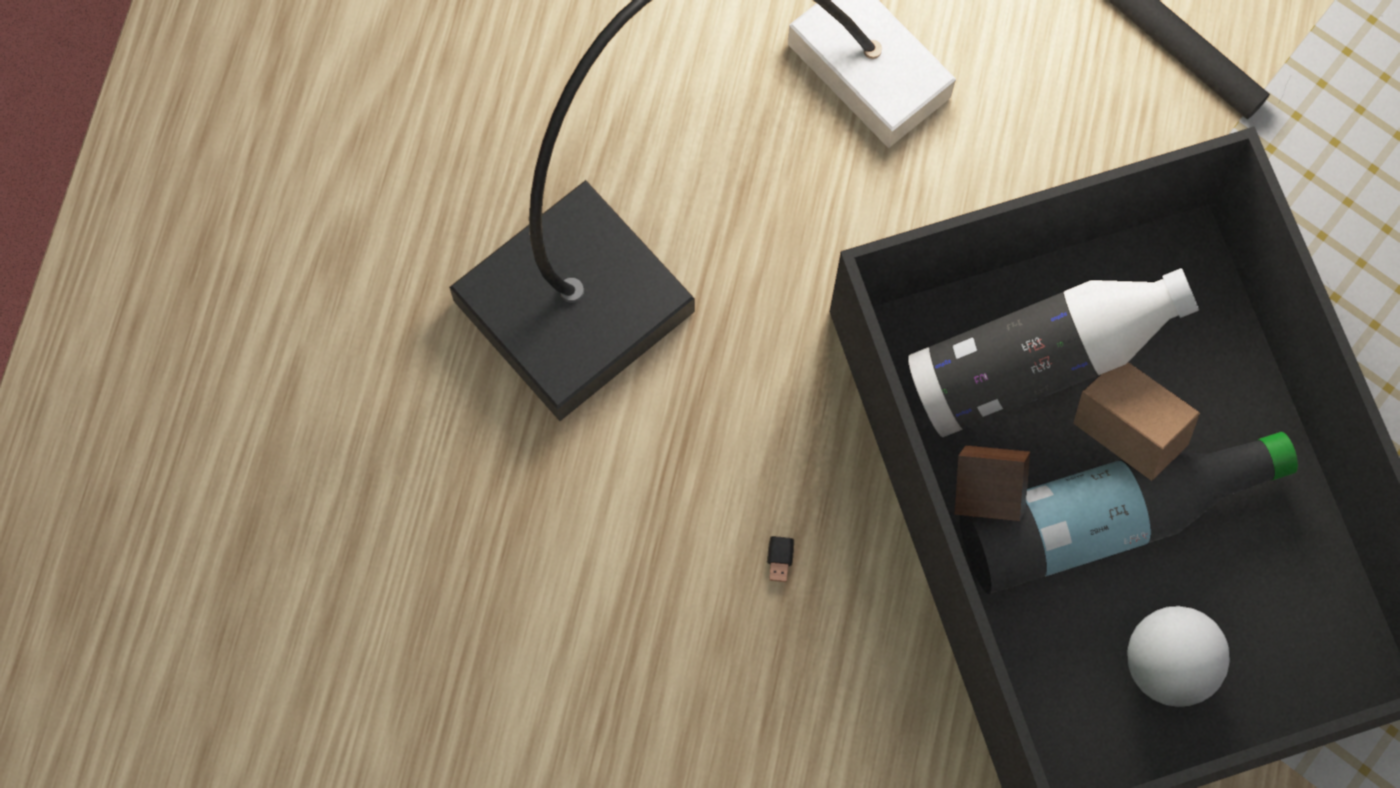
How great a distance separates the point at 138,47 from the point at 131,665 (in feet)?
1.543

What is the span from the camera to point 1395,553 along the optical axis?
142.3 centimetres

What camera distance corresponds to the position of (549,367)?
1.494 metres

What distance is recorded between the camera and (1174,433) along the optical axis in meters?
1.415

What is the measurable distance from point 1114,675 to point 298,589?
567 millimetres

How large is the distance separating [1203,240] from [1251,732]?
360 mm

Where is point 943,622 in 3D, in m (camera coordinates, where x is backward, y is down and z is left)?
(-1.468, 0.158, -0.168)

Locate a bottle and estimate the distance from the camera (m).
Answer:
(1114,511), 1.435 m

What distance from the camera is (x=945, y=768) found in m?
1.445

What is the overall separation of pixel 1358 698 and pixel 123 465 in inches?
34.42

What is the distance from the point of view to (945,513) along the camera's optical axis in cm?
137.5

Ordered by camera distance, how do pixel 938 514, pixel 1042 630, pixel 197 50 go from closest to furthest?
pixel 938 514 < pixel 1042 630 < pixel 197 50

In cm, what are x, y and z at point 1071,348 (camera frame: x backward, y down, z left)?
(-141.3, -3.0, -24.6)

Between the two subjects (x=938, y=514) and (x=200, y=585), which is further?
(x=200, y=585)

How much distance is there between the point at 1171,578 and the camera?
1.482 metres

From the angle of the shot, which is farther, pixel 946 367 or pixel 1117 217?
pixel 1117 217

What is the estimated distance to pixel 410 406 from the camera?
1.520 meters

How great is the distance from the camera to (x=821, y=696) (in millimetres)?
1459
